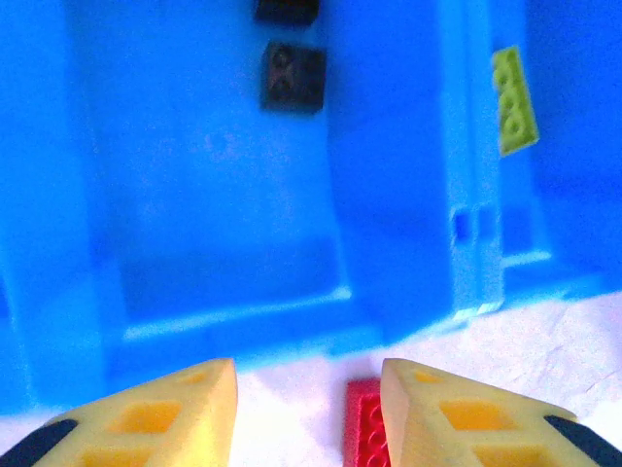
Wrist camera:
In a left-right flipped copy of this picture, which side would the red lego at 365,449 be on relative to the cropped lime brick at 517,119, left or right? right
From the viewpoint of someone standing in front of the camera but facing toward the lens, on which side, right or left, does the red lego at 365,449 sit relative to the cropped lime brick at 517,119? right
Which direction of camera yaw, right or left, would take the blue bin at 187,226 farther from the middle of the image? right
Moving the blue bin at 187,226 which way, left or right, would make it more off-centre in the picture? left
